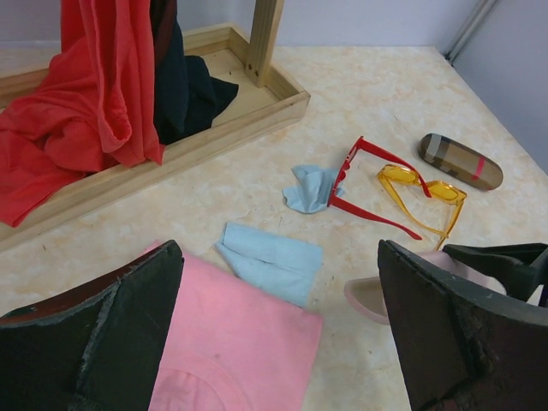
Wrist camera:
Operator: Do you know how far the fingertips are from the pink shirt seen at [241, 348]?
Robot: 25.5 cm.
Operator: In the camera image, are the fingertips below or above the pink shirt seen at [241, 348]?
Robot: Above.
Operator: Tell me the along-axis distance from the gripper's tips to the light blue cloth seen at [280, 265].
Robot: 14.5 cm.
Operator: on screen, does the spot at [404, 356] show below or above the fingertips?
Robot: Below.
